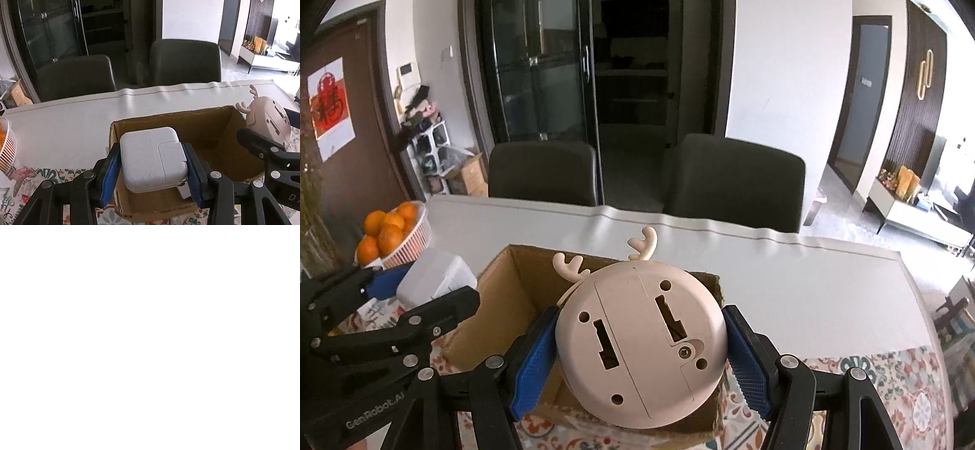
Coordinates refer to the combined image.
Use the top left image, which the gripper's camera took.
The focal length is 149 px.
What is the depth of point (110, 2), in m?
2.255
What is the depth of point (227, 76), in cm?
206.8
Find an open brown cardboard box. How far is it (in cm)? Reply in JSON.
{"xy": [221, 119], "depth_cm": 27.8}
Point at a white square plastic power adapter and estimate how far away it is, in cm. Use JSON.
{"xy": [153, 159], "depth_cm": 9.7}
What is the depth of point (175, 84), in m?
0.730
